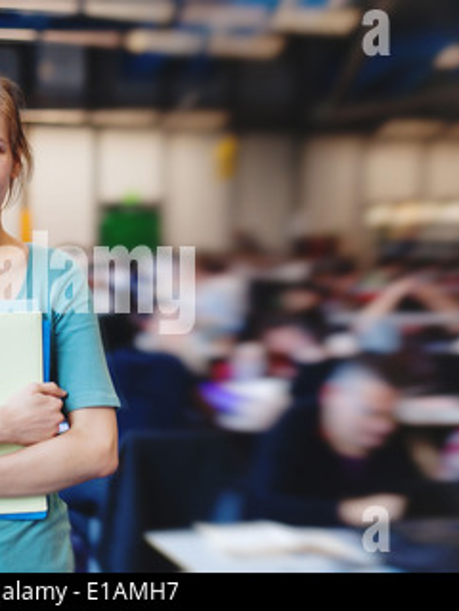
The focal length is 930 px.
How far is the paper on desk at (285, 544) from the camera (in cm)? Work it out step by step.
Edge pixels: (198, 534), (359, 546)
Physical size: about 32.7 cm
Size in pixels = sqrt((359 - 198)^2 + (546 - 534)^2) = 161 px
Distance = focal length * physical size / size in pixels = 930 * 32.7 / 161 = 188.9 cm
